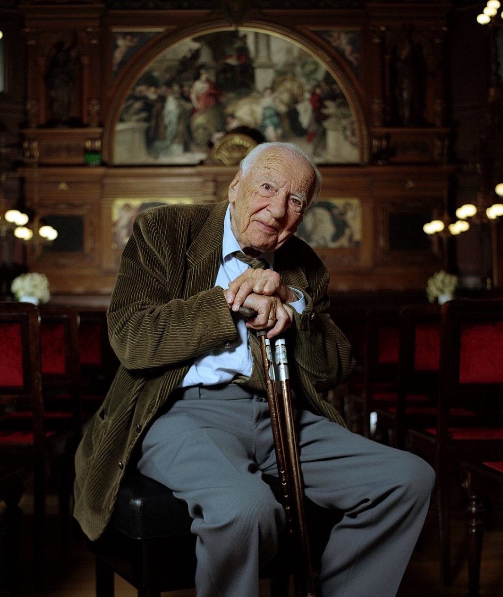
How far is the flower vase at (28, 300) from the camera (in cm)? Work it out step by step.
Edge pixels: (19, 298), (39, 302)
Physical span ~ 22.4 cm
Span in pixels = sqrt((39 - 19)**2 + (302 - 298)**2) = 20 px
Focal length ~ 710 px
Distance = focal length * physical span / span in pixels = 710 * 22.4 / 20 = 795.2 cm
